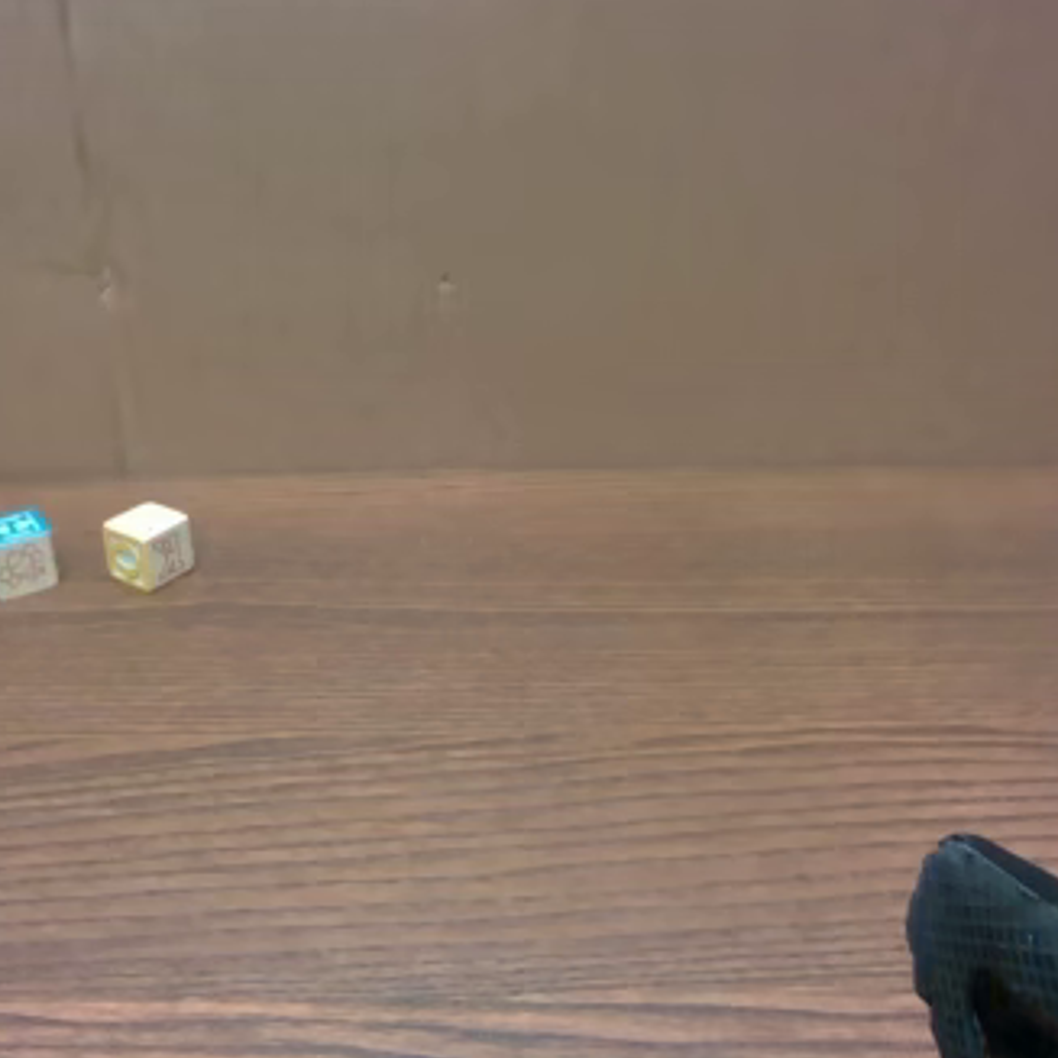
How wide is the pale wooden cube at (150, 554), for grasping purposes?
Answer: 0.040 metres
